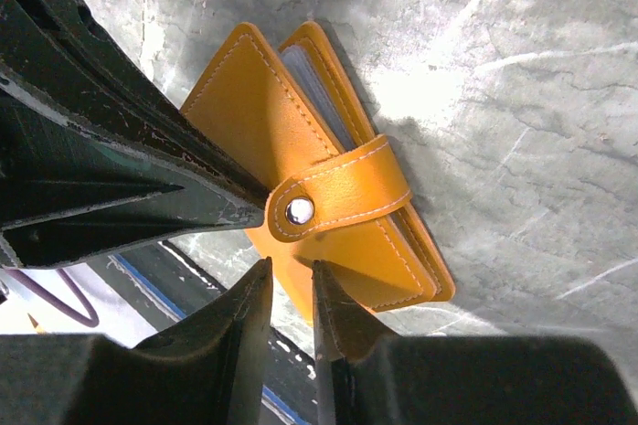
Looking at the picture, what's the actual width of the strap at <355, 186>? Give it in cm. Round it.
-> 2 centimeters
What's the overall length of the strap at <355, 186>?
A) 7 centimeters
B) 4 centimeters
-> B
What depth does the camera see the strap at <355, 186> at?
A) 12 centimeters
B) 24 centimeters
-> A
Distance, the card holder at <249, 107> to the strap at <355, 186>?
A) 3 centimeters
B) 4 centimeters
C) 2 centimeters
-> B
